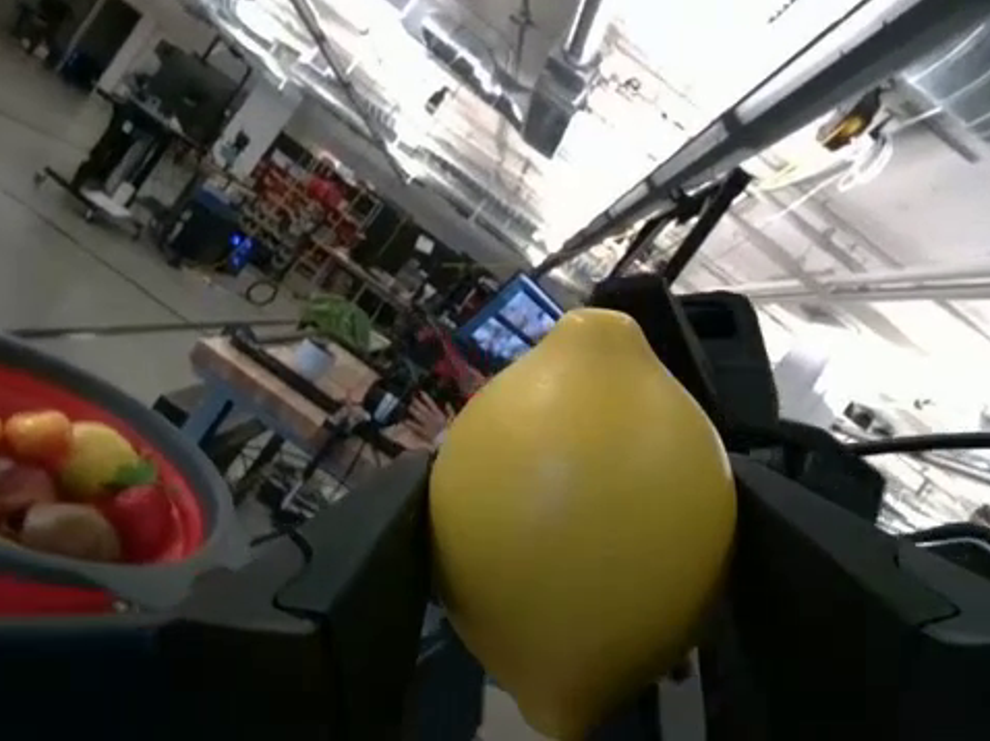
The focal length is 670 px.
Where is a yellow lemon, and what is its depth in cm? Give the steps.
Pixel: (587, 512)
Edges: (477, 392), (687, 654)
Apparent size = sqrt((687 - 477)**2 + (654 - 392)**2) = 336 px
True size ~ 4.5 cm
Distance from the camera = focal length * true size / apparent size = 670 * 4.5 / 336 = 9.0 cm
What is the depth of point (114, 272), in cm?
459.8
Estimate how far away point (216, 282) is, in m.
5.689
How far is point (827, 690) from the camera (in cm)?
7.2
